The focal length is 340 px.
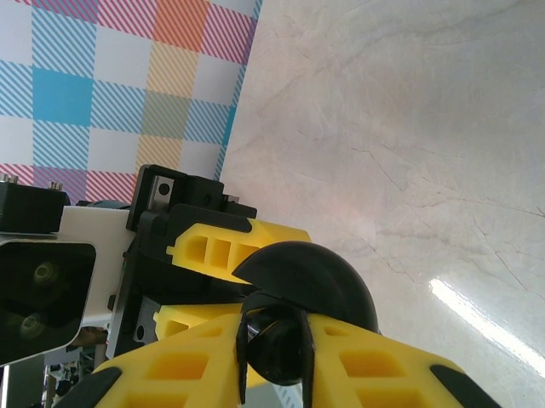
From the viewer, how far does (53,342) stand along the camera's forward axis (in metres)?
0.121

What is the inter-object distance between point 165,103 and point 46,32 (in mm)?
210

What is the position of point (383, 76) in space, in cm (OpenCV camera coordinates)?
(11.8, -13.2, 34.0)

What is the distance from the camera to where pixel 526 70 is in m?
0.230

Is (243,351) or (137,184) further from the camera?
(137,184)

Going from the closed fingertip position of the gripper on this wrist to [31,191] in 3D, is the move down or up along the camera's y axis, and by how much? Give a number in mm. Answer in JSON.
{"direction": "up", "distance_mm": 40}

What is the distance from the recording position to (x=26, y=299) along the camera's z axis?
110 mm

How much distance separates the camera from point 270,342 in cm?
9.0

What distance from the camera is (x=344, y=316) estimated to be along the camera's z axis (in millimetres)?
87

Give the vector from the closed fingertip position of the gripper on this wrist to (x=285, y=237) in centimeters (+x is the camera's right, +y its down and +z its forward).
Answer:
(0.5, -2.3, 3.6)

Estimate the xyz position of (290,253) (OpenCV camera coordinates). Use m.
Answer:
(0.006, 0.014, 0.097)

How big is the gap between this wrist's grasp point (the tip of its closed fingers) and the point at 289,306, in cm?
0.8

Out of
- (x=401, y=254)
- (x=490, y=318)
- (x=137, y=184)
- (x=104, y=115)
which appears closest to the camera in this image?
(x=137, y=184)

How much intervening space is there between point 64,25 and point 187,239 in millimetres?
572

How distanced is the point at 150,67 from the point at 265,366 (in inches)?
24.98

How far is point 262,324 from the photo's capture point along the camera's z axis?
3.82 inches

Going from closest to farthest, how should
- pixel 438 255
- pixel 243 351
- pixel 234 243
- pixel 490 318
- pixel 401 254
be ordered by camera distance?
pixel 243 351
pixel 234 243
pixel 490 318
pixel 438 255
pixel 401 254

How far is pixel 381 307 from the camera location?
1.080 feet

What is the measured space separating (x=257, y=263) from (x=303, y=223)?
35.2 centimetres

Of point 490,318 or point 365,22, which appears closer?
point 490,318

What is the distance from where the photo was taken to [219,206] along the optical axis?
0.603 ft

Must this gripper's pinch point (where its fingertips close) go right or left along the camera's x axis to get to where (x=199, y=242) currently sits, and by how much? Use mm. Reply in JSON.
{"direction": "left", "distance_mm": 30}

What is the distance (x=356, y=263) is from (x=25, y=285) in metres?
0.309

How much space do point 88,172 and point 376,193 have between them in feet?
1.829

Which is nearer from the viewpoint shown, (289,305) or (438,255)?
(289,305)

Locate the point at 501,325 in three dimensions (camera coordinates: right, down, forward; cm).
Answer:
(16.6, 8.6, 23.7)

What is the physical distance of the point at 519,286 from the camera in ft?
0.749
